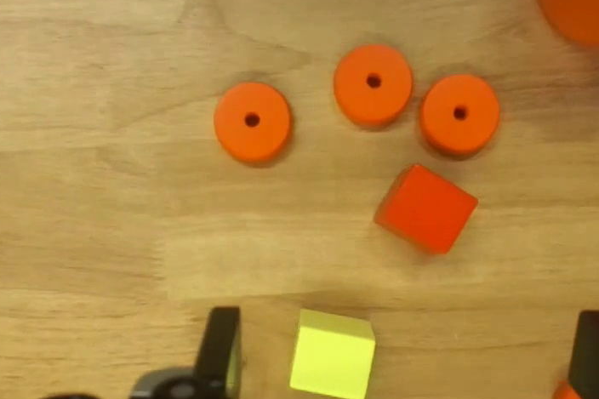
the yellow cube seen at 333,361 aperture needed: 35 mm.
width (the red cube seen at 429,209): 35 mm.
